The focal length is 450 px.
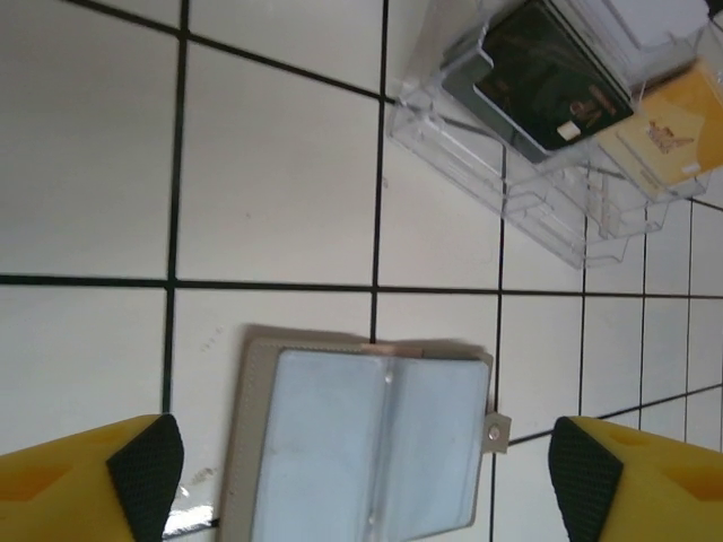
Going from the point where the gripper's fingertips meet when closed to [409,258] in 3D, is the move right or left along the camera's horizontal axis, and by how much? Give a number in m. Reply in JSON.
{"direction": "right", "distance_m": 0.026}

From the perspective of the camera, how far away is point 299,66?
0.21 m

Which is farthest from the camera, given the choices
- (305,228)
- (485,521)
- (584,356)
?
(584,356)

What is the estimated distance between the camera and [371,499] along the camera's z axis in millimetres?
223

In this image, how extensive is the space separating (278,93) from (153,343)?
0.395 ft

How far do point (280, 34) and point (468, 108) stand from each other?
0.10 m

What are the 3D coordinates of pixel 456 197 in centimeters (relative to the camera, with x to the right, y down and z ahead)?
(5.8, -4.5, 26.4)

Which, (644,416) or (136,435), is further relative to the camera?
(644,416)

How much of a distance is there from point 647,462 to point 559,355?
277 millimetres

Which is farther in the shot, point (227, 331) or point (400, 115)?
point (400, 115)

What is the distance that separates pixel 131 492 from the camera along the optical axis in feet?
0.25

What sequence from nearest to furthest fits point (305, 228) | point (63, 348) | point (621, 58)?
point (63, 348) < point (305, 228) < point (621, 58)

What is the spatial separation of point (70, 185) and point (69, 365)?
2.51 inches

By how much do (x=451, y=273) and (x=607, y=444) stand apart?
0.19m

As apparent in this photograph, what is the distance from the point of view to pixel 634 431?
0.08 metres

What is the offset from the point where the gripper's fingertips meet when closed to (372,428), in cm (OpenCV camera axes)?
(0.5, 4.2, 12.5)

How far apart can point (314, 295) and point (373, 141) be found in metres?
0.09

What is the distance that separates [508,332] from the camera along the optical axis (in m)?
0.29

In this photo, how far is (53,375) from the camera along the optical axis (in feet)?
0.51

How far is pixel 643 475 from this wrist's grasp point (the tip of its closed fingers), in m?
0.05

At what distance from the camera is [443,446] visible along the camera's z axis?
246 millimetres

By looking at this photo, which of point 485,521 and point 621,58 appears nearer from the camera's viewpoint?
point 621,58

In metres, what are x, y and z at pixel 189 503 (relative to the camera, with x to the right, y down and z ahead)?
(-0.069, 0.093, 0.180)

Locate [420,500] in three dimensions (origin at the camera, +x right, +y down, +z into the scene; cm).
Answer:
(3.3, 12.3, 24.0)

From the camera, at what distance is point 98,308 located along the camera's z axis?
0.532 ft

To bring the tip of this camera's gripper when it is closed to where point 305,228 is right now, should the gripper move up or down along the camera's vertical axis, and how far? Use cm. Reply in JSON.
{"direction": "up", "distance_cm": 5.5}

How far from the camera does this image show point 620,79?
0.708 feet
